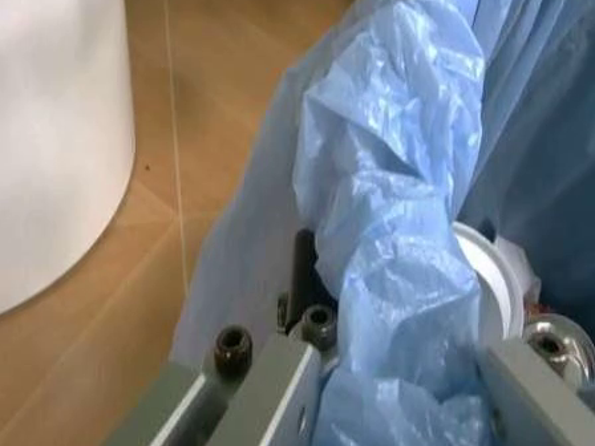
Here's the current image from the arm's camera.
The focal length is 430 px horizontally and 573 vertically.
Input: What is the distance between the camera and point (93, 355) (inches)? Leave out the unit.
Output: 16.8
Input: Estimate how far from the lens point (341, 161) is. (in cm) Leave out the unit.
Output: 10.4
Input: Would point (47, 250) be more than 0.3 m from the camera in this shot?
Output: Yep.
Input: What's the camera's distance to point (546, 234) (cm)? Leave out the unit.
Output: 23.4
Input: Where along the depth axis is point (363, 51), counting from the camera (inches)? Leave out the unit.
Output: 4.2
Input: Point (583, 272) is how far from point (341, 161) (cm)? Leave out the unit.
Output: 19.6
